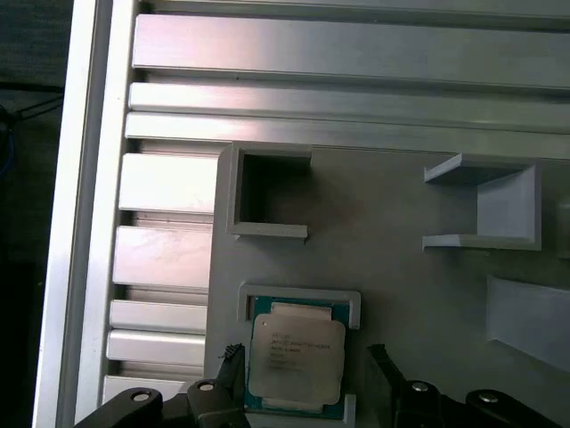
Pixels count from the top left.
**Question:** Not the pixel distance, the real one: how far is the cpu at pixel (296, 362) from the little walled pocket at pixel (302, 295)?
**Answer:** 3.0 cm

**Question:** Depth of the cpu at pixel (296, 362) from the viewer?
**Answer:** Around 16.2 cm.

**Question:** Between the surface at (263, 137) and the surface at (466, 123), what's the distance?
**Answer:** I'd say 11.0 cm.

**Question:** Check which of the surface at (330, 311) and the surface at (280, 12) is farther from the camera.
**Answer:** The surface at (280, 12) is further.

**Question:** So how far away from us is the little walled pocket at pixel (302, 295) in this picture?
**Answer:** I'd say 16.7 cm.

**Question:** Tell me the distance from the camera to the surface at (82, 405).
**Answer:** About 18.5 cm.

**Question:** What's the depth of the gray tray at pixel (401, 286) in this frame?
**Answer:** Maybe 17.9 cm.

